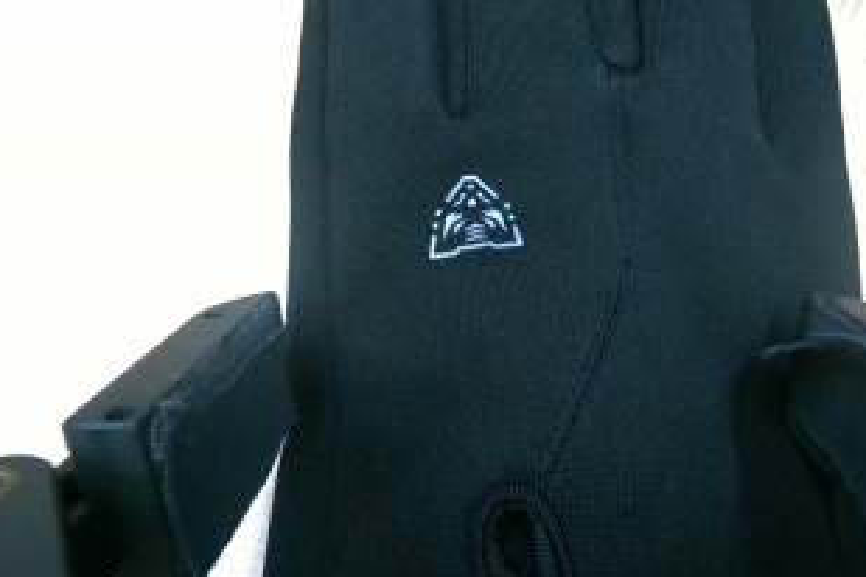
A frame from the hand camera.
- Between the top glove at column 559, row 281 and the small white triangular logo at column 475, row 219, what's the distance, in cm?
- That's roughly 1.8cm.
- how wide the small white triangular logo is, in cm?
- 1.3cm or so.
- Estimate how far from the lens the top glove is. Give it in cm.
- Depth: 10.0cm.
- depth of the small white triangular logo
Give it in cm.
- Roughly 10.4cm from the viewpoint.
